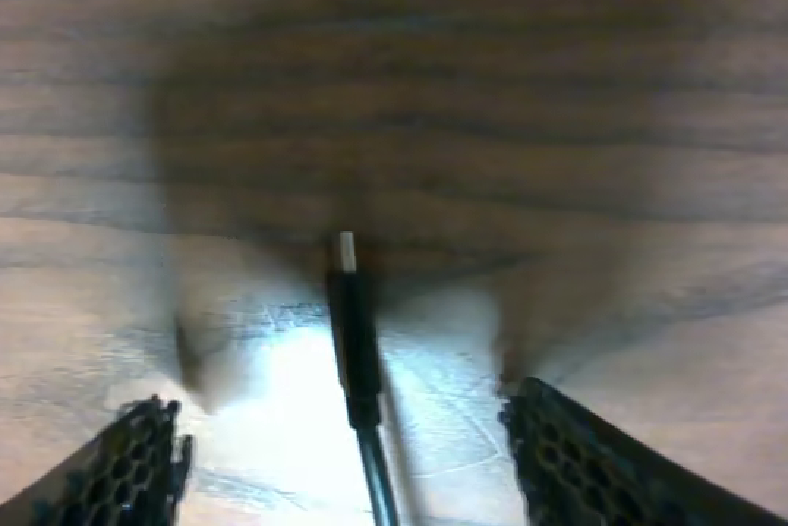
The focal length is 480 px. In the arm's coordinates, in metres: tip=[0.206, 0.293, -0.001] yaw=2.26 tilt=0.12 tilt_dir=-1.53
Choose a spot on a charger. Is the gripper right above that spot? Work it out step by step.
Charger: at (355, 343)
Where the gripper would land: (331, 398)
Error right in the image ≈ 0.005 m
Error up in the image ≈ 0.020 m
Image right, in the arm's axes = (cos(yaw), sin(yaw)) = (cos(2.26), sin(2.26)) = (-0.636, 0.772)
Image up, in the arm's axes = (-sin(yaw), cos(yaw)) = (-0.772, -0.636)
Move = error right × image right + error up × image up = 0.005 × (-0.636, 0.772) + 0.020 × (-0.772, -0.636) = (-0.019, -0.009) m
Target = tip + move = (0.206, 0.293) + (-0.019, -0.009) = (0.187, 0.284) m
Length of the move = √((-0.019)² + (-0.009)²) = 0.021 m
Lined up (within 0.02 m)? 0.021 ≥ 0.02, so no
